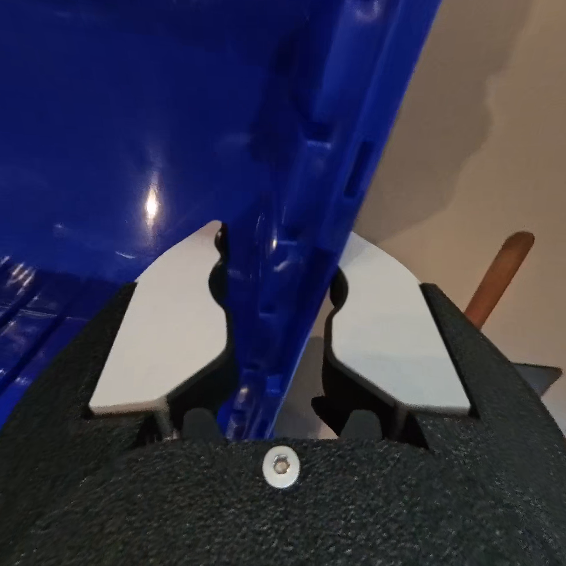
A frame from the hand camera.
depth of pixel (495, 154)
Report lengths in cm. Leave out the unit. 17.3
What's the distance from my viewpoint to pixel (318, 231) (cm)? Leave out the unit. 9.3
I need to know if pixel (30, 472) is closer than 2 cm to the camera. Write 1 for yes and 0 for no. 0
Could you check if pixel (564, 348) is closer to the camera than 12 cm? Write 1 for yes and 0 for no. 0
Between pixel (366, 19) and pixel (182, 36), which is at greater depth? pixel (182, 36)
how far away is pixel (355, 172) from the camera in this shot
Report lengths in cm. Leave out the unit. 8.1
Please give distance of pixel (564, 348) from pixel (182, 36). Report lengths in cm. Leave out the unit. 35.4
